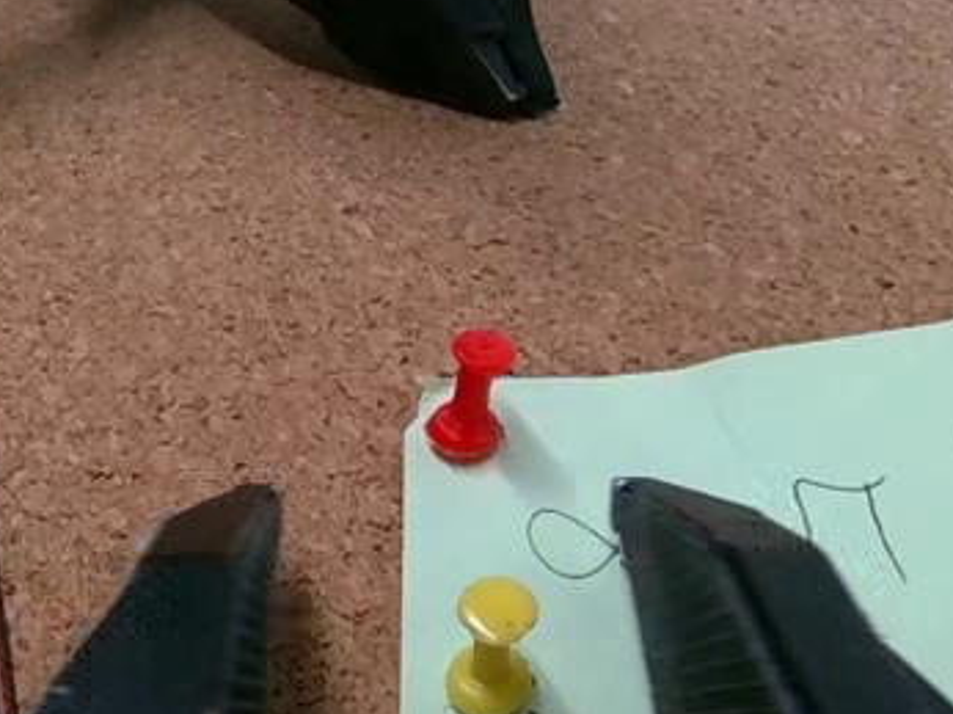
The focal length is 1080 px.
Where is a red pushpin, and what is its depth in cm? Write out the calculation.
Pixel: (466, 401)
Opposite edges: (459, 460), (483, 330)
Size in the image = sqrt((483 - 459)^2 + (460 - 330)^2) = 132 px
Real size ≈ 1.4 cm
Distance from the camera = focal length * real size / size in the image = 1080 * 1.4 / 132 = 11.5 cm
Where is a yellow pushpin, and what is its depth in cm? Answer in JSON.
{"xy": [491, 651], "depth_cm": 9.2}
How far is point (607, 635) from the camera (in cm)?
10.1
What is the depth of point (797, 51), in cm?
18.3
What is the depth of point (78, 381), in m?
0.13
